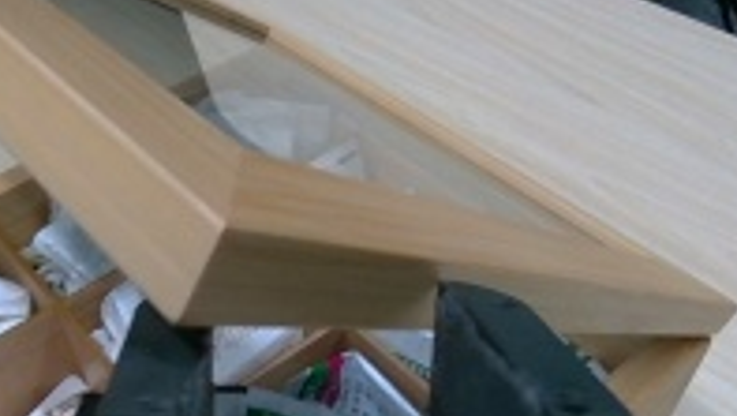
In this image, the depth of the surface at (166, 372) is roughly 75 millimetres.
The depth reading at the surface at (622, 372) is 253 millimetres.
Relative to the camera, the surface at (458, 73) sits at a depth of 503 millimetres.
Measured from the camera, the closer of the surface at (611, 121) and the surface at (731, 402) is the surface at (731, 402).
